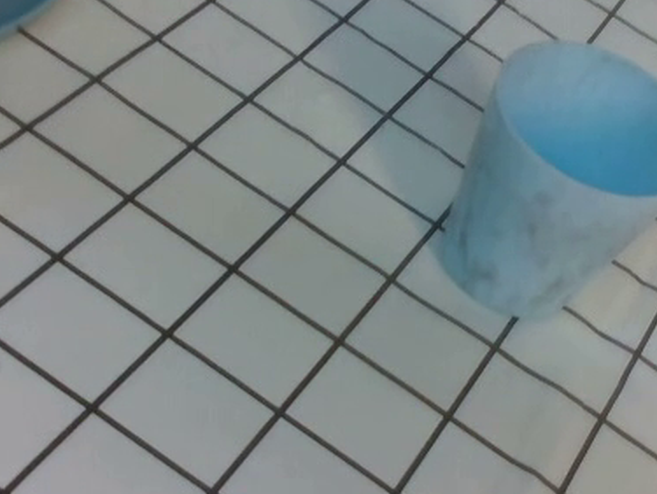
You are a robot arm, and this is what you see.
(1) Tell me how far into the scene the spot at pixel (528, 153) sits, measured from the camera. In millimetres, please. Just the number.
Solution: 355
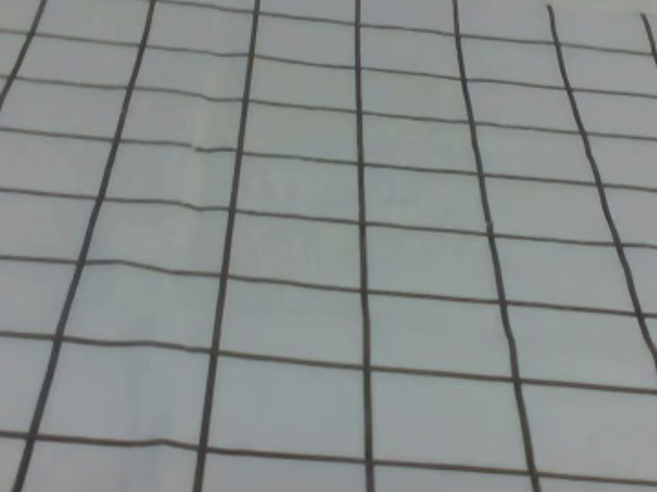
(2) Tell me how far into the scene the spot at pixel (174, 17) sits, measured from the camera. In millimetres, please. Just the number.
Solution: 531
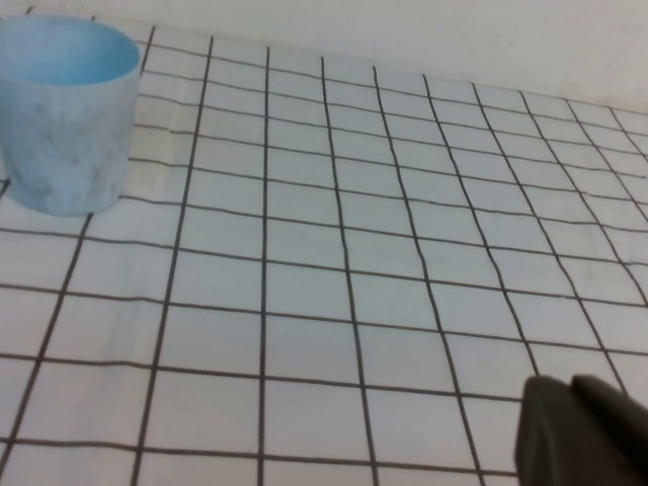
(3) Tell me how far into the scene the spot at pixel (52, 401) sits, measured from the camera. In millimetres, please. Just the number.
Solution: 260
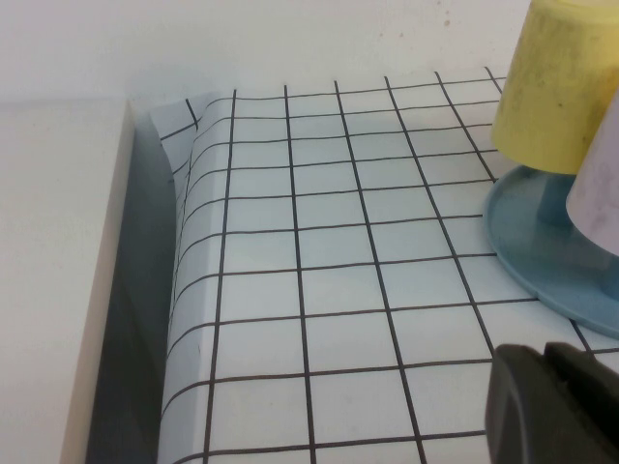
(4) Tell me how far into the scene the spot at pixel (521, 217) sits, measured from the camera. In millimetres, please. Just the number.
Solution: 401
